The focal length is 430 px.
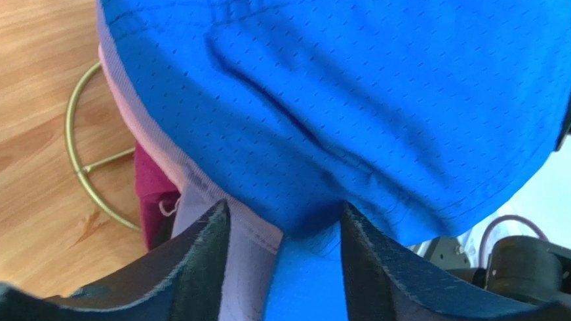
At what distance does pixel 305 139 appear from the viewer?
12.2cm

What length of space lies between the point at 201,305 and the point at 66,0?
27.9cm

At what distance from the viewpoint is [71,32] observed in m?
0.292

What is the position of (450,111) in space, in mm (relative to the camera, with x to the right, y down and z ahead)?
(46, -14, 118)

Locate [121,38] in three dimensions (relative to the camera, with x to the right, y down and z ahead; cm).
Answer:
(-4.6, -3.4, 11.8)

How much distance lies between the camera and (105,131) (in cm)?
29.2

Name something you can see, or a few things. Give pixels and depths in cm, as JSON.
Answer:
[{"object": "blue cap", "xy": [333, 46], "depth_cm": 11.1}, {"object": "lavender cap", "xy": [245, 282], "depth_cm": 16.5}]

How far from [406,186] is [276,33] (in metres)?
0.058

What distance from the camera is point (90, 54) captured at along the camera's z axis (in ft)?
0.979

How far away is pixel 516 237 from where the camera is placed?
41.5cm

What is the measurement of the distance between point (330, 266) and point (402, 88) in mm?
81

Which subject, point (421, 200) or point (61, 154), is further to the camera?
point (61, 154)

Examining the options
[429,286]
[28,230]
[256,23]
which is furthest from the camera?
[28,230]

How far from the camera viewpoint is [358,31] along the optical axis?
0.111 m

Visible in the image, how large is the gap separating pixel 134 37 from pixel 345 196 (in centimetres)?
7.7

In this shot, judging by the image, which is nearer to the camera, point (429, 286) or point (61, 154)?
point (429, 286)

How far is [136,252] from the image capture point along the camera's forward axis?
28.4 centimetres

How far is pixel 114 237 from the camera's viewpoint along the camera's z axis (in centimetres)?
27.7
